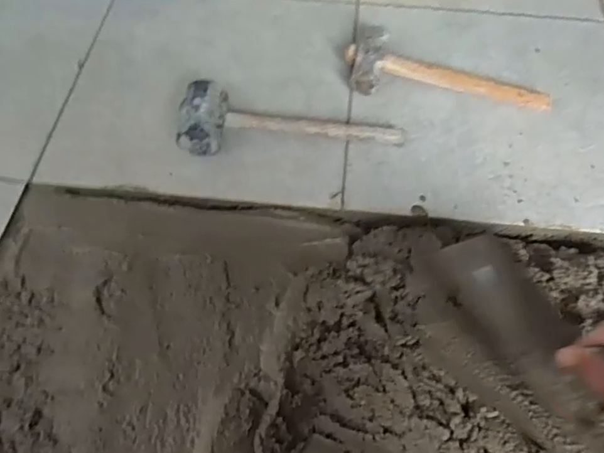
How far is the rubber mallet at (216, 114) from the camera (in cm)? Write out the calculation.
Endpoints: (177, 128), (404, 130)
Real size ≈ 29.8 cm
Apparent size = sqrt((404 - 177)^2 + (130 - 128)^2) = 227 px
Focal length ≈ 490 px
Depth = focal length * real size / apparent size = 490 * 29.8 / 227 = 64.3 cm
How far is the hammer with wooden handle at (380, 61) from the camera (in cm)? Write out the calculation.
Endpoints: (349, 79), (550, 96)
Real size ≈ 28.9 cm
Apparent size = sqrt((550 - 349)^2 + (96 - 79)^2) = 202 px
Depth = focal length * real size / apparent size = 490 * 28.9 / 202 = 70.1 cm
